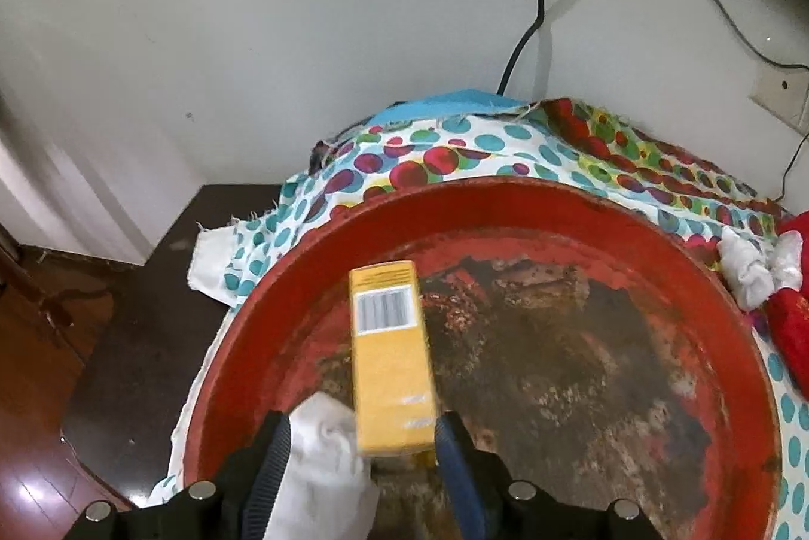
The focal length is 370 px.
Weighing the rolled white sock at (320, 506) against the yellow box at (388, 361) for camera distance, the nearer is the rolled white sock.
